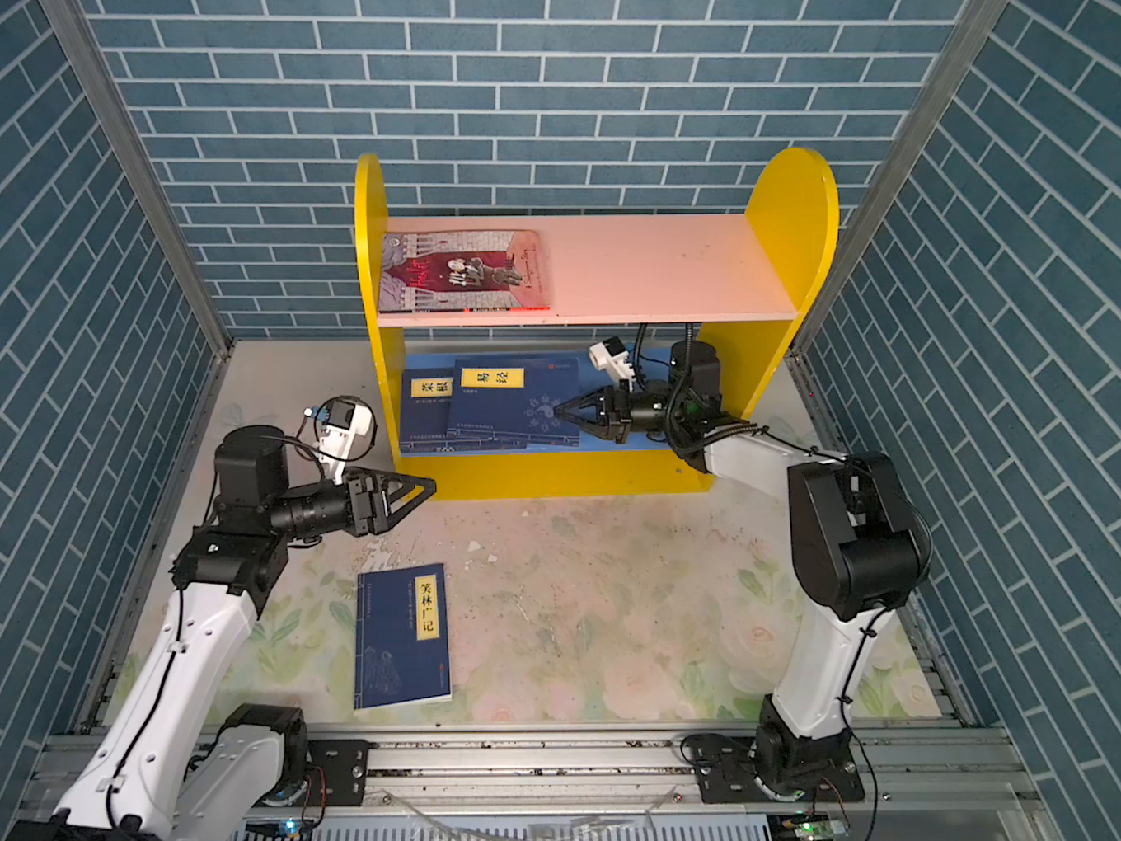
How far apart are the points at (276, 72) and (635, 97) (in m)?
0.530
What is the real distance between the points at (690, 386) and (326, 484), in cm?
47.0
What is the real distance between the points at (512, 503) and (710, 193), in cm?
62.4
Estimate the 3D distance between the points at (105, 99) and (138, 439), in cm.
51.6
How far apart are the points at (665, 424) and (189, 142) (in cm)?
84.9
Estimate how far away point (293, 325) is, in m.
1.268
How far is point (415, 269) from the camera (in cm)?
74.1
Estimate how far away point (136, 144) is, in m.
0.952
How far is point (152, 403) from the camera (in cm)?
104.0
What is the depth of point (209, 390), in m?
1.235
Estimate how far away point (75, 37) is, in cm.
82.3
